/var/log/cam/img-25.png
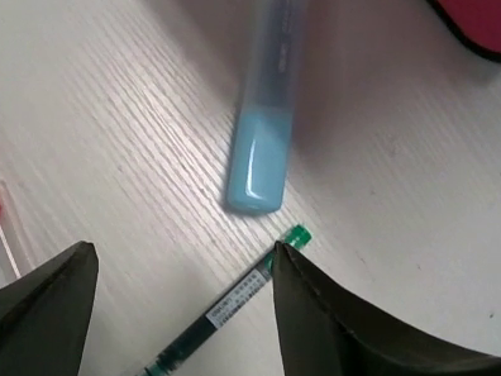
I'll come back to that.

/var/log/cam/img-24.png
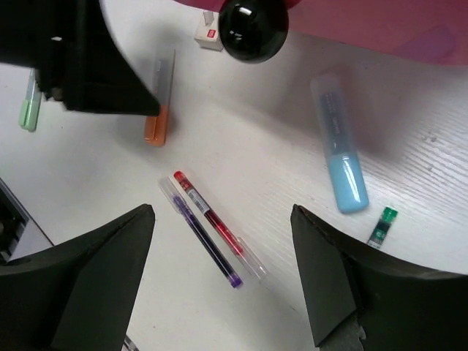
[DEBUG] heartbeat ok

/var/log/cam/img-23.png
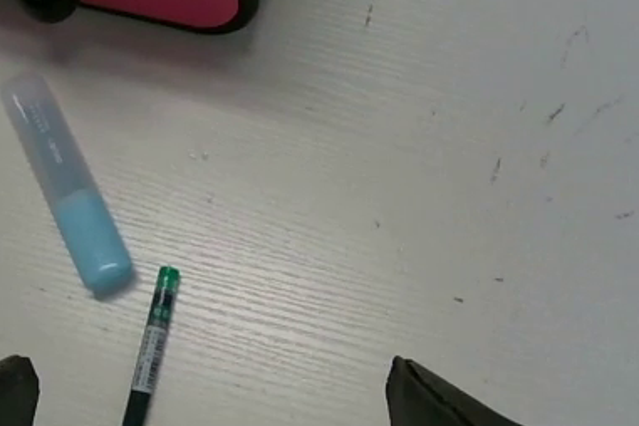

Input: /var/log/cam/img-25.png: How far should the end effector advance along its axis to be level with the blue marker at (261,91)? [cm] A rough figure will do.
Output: 9 centimetres
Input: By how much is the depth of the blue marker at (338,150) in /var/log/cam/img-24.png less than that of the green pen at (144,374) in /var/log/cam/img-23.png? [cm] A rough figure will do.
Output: 6 centimetres
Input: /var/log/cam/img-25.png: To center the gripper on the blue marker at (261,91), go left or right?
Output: right
